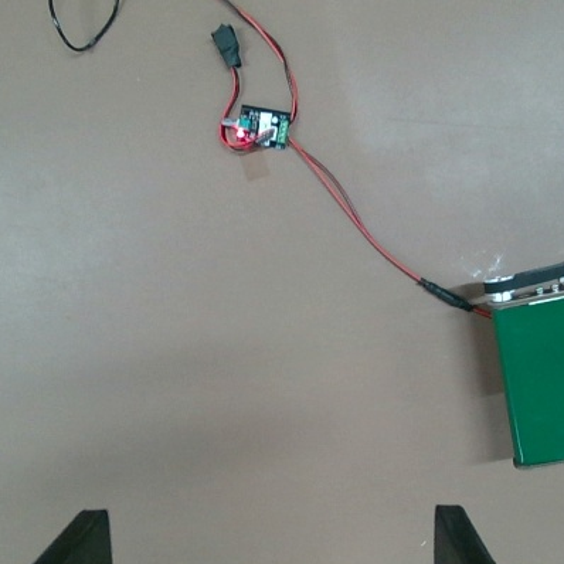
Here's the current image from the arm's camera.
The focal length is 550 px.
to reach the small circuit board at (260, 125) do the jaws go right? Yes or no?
No.

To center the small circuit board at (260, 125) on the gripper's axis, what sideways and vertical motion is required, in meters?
Left by 0.039 meters; up by 0.209 meters.

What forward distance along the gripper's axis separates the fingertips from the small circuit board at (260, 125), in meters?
0.383 meters.

